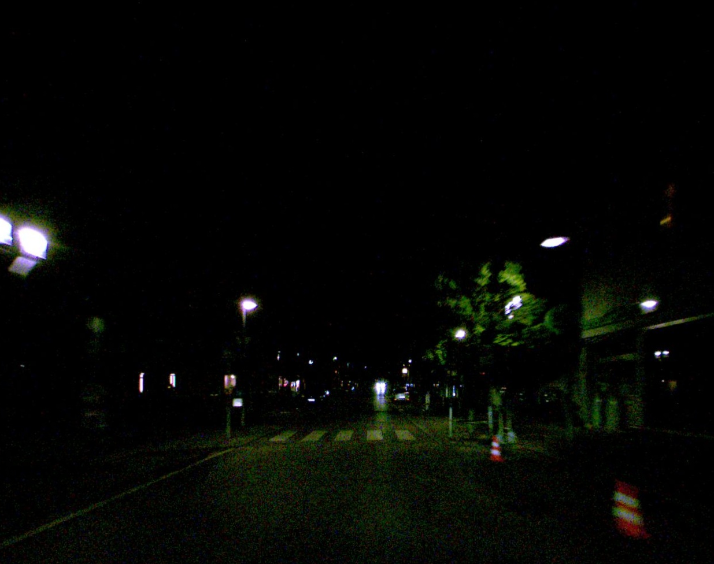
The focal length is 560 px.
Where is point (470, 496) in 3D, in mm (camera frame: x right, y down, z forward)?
(1615, 2978, 7596)

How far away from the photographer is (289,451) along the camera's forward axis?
1355 centimetres

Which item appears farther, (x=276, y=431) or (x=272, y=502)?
(x=276, y=431)

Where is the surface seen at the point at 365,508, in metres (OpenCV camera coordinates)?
(0.10, 2.84, 6.82)

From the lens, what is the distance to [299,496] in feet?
25.6

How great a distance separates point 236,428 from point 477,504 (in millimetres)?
16239

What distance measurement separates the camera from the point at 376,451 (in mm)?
13329

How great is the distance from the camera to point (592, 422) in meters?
18.5

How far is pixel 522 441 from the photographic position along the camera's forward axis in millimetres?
14814

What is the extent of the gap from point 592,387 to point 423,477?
36.4ft

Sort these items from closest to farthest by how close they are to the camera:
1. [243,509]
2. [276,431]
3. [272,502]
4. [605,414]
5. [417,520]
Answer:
[417,520], [243,509], [272,502], [605,414], [276,431]

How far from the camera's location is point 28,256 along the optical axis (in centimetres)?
1094

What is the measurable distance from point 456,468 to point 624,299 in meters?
9.05

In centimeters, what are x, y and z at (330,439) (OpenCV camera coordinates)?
(-82, 481, 1705)

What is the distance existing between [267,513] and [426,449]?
758 cm

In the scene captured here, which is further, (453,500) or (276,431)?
(276,431)

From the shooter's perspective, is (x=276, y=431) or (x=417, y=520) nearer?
(x=417, y=520)

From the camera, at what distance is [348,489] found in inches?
327

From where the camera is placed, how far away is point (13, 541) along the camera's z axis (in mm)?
5523

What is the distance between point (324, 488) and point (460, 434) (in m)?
10.0

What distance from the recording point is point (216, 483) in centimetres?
903

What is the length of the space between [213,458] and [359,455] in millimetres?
3313

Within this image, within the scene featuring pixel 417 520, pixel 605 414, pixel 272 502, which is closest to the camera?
pixel 417 520
